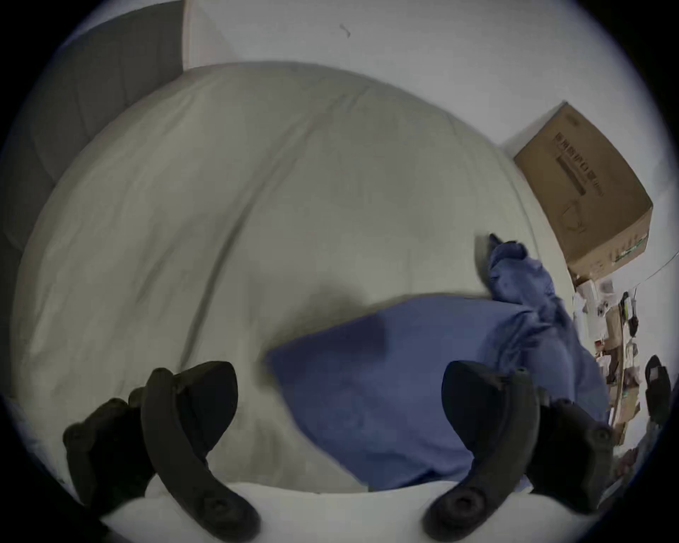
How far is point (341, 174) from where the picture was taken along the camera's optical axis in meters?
0.185

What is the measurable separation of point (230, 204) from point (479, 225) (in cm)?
28.2

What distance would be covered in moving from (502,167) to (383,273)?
57.4 centimetres

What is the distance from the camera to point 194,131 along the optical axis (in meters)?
0.172

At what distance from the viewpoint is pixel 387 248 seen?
16.1 centimetres

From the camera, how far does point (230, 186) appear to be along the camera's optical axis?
14.9 centimetres

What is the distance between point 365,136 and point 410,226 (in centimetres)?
15.5

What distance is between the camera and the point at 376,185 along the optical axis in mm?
191

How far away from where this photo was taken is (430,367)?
125 millimetres

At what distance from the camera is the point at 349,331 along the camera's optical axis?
123mm

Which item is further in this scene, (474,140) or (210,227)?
(474,140)

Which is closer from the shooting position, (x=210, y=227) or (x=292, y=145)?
(x=210, y=227)

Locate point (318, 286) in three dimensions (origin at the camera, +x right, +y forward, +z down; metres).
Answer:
(-0.015, 0.133, 0.010)

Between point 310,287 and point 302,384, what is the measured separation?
6.1cm

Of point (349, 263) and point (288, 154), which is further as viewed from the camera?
point (288, 154)

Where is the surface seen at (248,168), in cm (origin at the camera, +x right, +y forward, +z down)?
(-8.6, 16.2, -9.9)

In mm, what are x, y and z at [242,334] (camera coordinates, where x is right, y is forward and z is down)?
(-58, 109, 37)

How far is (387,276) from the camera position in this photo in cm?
15.0

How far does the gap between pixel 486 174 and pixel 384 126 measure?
24.1 centimetres

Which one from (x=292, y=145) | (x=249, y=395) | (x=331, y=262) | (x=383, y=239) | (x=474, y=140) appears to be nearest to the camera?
(x=249, y=395)

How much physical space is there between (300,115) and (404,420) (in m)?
0.356

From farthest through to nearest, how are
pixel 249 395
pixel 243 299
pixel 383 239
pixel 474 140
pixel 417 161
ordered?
pixel 474 140, pixel 417 161, pixel 383 239, pixel 243 299, pixel 249 395

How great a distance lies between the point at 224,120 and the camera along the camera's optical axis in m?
0.191
